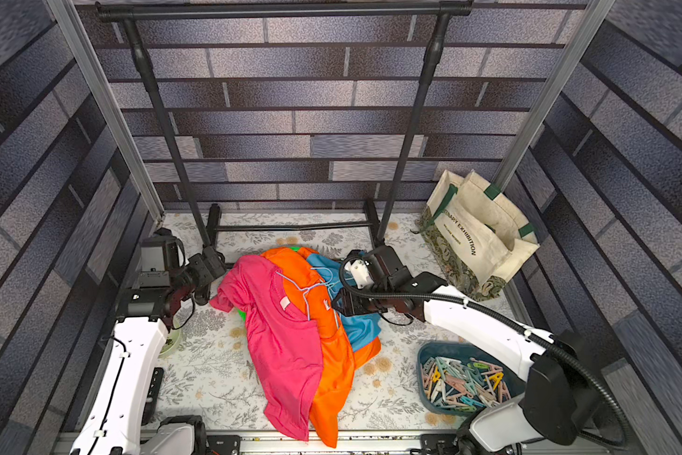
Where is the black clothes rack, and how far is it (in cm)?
(374, 227), 115.1 cm
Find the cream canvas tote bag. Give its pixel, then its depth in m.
(473, 235), 0.926 m
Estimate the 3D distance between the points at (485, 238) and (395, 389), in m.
0.456
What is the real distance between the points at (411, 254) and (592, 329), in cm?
48.4
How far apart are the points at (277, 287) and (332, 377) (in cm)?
27.3
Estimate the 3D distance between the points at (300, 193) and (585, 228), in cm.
81.4
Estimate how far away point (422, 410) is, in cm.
81.8
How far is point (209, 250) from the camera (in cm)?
70.9
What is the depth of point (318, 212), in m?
1.247
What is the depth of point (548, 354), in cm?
45.8
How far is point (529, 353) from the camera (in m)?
0.455
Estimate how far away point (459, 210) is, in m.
0.941
